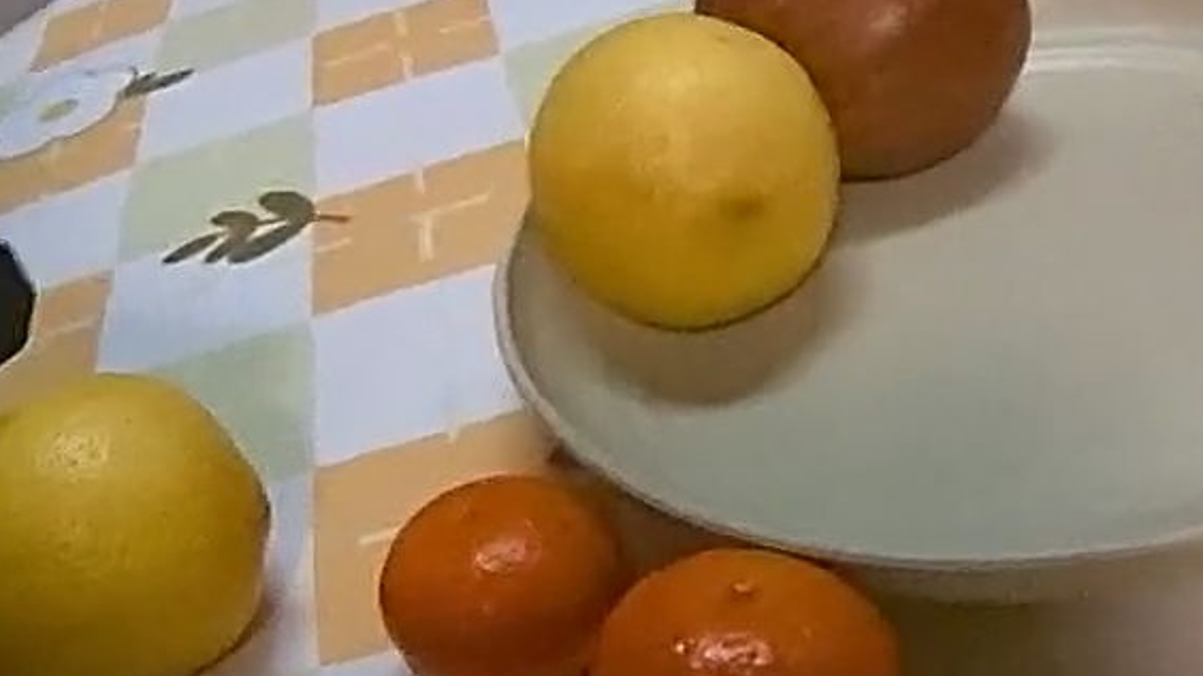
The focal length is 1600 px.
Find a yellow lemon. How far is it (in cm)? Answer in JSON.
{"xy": [685, 143], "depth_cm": 26.8}
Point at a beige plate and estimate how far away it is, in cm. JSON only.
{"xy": [1041, 365], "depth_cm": 26.8}
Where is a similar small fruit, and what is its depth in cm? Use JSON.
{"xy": [498, 587], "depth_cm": 22.8}
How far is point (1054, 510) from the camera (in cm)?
24.0
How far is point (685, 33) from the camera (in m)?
0.28
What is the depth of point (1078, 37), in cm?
33.9
